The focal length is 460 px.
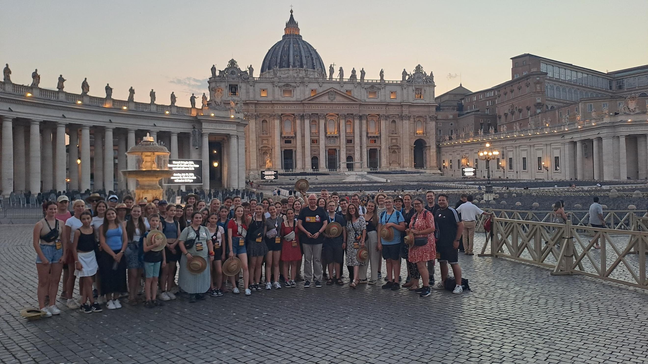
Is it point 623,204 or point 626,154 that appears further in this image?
point 626,154

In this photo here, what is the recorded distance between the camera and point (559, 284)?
9.68 m

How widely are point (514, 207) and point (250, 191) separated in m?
21.5

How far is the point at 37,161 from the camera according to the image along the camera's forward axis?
3172cm

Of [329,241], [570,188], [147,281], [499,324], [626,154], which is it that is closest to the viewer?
[499,324]

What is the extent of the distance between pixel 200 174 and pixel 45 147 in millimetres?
15734

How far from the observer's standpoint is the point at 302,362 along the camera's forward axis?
5.90 m

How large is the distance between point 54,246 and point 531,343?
7.90m

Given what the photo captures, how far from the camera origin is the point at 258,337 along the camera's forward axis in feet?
22.4

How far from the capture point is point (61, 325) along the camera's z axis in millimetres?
7516

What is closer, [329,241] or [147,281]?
[147,281]

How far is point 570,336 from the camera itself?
6.57 meters

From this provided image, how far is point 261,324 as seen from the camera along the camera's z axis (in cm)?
744

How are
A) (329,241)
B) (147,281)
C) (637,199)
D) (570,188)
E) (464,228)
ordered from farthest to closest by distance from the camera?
(570,188) > (637,199) > (464,228) > (329,241) > (147,281)

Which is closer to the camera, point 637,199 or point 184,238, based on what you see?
point 184,238

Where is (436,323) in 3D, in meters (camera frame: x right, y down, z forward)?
(1.79, 2.27, 7.30)

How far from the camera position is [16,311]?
818 cm

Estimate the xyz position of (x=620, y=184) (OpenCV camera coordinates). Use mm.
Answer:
(28652, 213, 44188)

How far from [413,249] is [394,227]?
23.3 inches

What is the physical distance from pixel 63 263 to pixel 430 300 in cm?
675

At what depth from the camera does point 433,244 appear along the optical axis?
9.22 m

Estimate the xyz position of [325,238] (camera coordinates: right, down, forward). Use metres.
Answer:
(0.04, 1.26, 10.10)

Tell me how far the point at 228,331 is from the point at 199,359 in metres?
1.10
